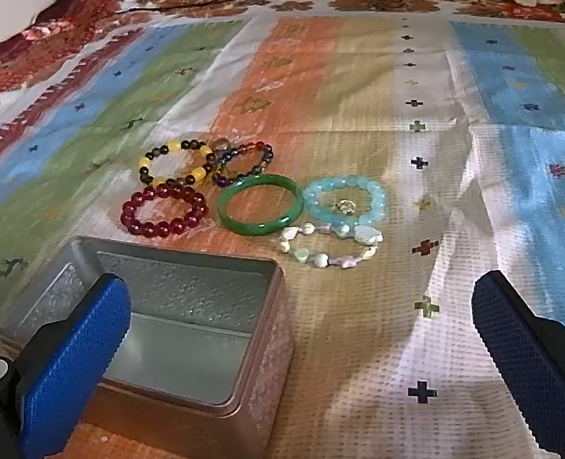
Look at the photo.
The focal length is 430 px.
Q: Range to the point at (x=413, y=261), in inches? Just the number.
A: 11.7
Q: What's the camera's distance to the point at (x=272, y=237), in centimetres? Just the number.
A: 34.0
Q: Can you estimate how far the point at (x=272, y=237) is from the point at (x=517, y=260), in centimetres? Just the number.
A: 18.8
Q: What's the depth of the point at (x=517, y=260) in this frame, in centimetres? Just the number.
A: 27.8
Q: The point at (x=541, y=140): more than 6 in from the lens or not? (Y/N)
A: Y
